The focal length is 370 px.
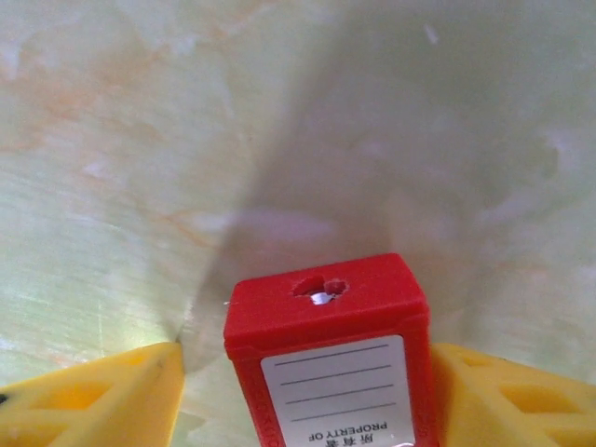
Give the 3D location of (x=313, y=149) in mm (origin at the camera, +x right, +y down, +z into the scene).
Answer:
(3, -15, 73)

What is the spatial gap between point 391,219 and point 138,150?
0.054 metres

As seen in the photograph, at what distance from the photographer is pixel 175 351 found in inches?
3.39

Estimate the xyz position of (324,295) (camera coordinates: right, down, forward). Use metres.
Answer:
(0.005, 0.014, 0.071)

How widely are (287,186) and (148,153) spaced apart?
0.028m

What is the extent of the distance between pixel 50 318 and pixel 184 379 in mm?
35

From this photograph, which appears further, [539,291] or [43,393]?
[539,291]

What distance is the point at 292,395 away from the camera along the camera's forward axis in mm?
70

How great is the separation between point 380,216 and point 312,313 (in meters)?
0.026

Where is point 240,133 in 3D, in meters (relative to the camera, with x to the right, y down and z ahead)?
(-0.011, -0.017, 0.071)

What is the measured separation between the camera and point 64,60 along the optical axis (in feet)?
0.215

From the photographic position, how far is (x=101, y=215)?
7.7 centimetres

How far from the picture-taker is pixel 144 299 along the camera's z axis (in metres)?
0.085

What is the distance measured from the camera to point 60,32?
0.064 meters

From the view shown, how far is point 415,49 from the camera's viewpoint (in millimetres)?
67

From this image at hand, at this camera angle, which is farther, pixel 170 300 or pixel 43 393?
pixel 170 300

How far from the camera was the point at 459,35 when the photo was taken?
2.59 inches

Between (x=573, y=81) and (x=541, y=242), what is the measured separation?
0.112 ft

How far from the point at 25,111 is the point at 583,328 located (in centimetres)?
13.4

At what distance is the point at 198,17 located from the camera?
0.209 ft
